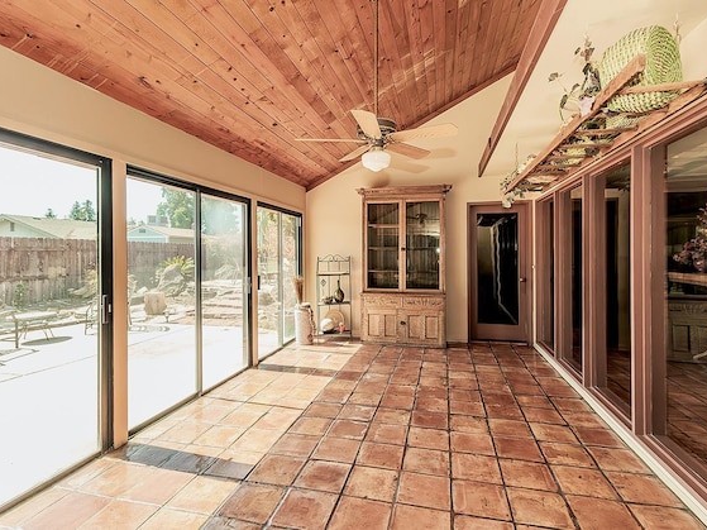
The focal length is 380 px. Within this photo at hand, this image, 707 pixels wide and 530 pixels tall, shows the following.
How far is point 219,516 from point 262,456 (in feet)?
2.00

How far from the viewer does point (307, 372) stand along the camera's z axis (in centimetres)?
444

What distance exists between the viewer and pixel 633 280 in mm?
2624

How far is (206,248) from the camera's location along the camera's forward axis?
384 cm

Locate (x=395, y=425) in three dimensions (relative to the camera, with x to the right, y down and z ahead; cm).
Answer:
(33, 129, 303)

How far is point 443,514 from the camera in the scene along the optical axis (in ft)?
6.57

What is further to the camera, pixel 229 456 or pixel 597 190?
pixel 597 190

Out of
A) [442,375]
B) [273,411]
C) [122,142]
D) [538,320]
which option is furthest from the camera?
[538,320]

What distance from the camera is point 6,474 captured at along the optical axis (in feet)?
7.06

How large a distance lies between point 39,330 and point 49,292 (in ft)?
0.78

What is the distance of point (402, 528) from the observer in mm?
1908

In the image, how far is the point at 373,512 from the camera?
2023 mm

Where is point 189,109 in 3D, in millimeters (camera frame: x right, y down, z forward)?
(-1344, -1272, 3115)

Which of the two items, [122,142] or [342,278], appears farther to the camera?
[342,278]

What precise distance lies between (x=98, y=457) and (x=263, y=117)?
10.1ft

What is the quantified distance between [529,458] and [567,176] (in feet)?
9.12

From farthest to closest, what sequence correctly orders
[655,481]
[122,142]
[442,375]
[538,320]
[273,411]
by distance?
[538,320] > [442,375] > [273,411] > [122,142] > [655,481]

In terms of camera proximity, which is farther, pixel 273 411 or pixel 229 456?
pixel 273 411

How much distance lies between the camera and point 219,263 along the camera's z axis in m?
4.06

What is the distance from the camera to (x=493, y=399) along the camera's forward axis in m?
3.56

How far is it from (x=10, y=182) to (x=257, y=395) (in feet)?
8.40

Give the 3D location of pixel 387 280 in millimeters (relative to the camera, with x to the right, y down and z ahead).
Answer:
(519, 231, 5758)

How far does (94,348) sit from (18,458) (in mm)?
717
